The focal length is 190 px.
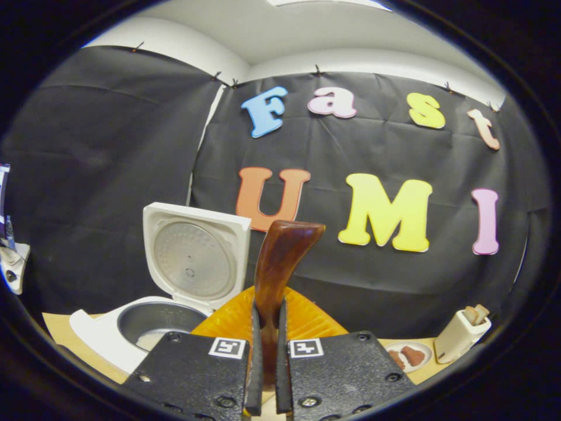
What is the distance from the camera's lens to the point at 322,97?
0.76 meters

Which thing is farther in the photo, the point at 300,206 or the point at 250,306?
the point at 300,206

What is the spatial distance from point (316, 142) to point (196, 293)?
746 mm

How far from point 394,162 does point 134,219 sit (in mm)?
1199

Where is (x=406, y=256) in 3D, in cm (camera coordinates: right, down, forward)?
(45.3, 18.2, 53.7)

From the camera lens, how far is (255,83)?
92.5cm

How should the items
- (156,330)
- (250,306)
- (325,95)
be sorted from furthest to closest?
(325,95), (156,330), (250,306)

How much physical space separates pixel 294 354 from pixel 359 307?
671mm

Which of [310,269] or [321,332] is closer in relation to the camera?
[321,332]

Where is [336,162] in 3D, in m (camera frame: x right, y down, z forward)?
(0.228, -0.219, 0.704)

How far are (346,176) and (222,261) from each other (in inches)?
22.75

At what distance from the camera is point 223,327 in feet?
0.26

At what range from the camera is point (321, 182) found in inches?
27.94

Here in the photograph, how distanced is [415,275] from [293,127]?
85.7cm

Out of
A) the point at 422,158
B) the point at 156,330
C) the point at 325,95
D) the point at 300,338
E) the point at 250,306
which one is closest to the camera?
the point at 300,338

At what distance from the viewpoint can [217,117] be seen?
0.95m

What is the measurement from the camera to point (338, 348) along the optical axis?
5.5cm

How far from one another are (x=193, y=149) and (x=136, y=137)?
34.7 centimetres

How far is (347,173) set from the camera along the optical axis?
2.245 feet

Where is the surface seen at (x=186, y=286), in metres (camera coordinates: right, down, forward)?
(-0.198, 0.184, 0.328)

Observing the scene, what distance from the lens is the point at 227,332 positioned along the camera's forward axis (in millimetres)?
74

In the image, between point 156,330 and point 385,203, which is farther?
point 385,203

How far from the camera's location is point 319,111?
0.75m
